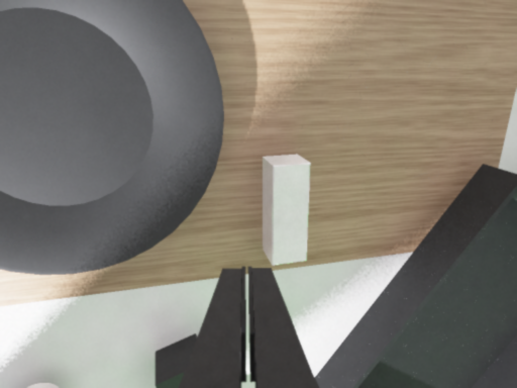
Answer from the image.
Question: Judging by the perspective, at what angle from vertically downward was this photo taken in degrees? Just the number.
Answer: 24

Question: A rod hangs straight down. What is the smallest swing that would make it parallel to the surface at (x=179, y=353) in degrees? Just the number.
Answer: 0

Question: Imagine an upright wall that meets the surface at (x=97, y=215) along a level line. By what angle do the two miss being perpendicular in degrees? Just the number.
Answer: 21

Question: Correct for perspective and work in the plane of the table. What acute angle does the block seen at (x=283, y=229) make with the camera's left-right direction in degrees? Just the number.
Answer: 90

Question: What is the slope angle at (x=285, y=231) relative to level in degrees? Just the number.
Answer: 0

